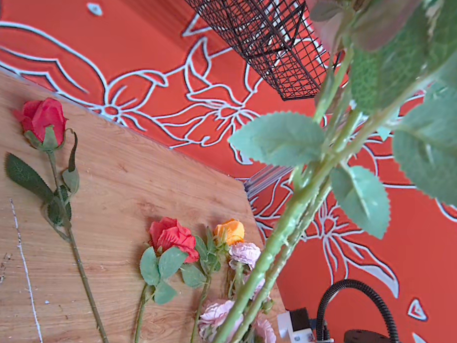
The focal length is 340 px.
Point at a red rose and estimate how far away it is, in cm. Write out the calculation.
Position in the image: (169, 234)
Edges: (149, 228), (195, 246)
Size in pixels = sqrt((195 - 149)^2 + (246 - 228)^2) = 49 px
Actual size ≈ 7.7 cm
Distance from the camera = focal length * actual size / size in pixels = 340 * 7.7 / 49 = 53.4 cm
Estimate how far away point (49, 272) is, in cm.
38.0
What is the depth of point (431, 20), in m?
0.096
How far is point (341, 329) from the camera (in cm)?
79.4
